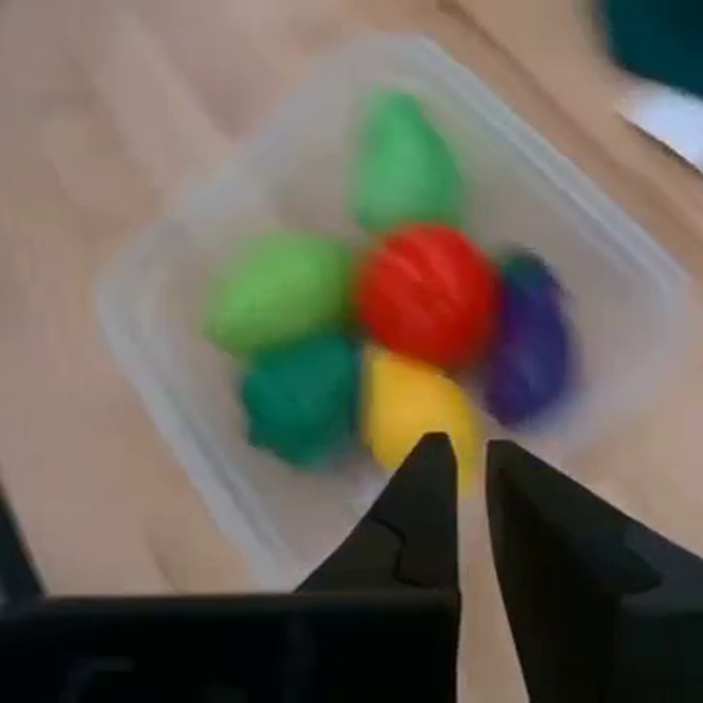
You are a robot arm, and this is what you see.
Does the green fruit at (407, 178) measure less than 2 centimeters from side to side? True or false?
False
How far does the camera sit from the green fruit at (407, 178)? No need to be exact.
25 centimeters, roughly.
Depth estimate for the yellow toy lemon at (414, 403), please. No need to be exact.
24 centimeters.
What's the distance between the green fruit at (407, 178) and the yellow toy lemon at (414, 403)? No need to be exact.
I'd say 9 centimeters.
